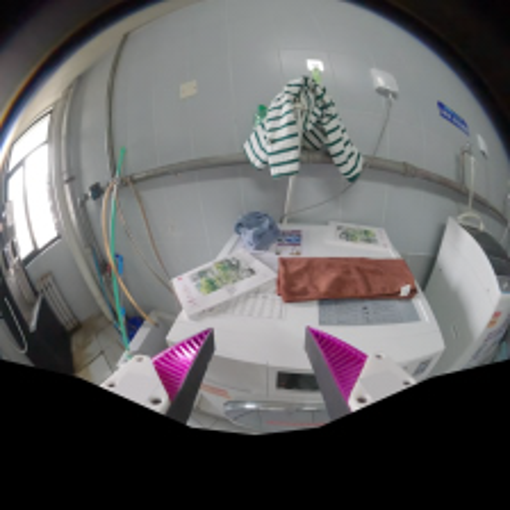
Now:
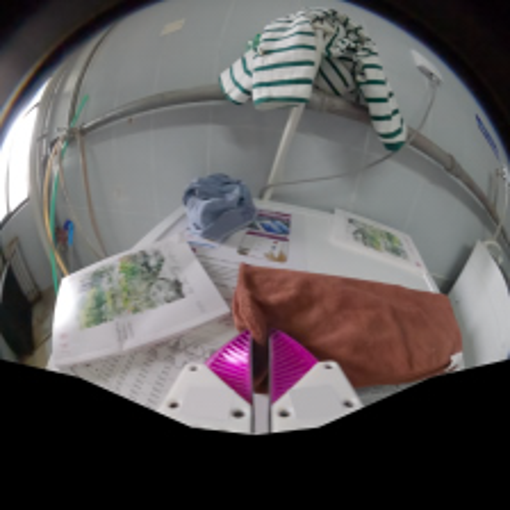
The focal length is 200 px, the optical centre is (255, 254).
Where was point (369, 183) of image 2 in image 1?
[349, 200]
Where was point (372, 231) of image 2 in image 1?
[353, 231]
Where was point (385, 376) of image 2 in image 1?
[353, 293]
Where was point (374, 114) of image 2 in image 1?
[337, 163]
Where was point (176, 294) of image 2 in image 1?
[251, 273]
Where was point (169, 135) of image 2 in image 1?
[212, 186]
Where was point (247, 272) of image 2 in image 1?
[282, 260]
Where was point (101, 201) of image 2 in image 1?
[155, 236]
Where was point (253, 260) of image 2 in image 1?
[284, 255]
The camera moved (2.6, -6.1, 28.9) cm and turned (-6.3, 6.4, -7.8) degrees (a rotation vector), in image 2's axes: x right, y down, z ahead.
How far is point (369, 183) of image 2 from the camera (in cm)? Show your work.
In image 1: (349, 200)
Lens distortion: too large to triangulate
Depth ≈ 43.0 cm
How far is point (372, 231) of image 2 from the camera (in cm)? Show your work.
In image 1: (353, 231)
Lens distortion: too large to triangulate
Depth ≈ 40.7 cm
